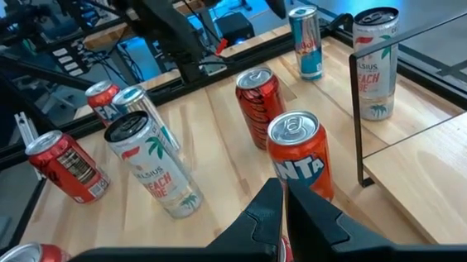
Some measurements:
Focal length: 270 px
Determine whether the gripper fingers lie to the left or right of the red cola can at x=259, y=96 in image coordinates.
Right
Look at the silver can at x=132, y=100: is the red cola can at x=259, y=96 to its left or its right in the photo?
Right
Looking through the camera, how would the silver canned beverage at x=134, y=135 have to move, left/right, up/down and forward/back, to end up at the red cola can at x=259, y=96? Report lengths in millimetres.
Right by 136 mm / up by 57 mm / forward by 75 mm
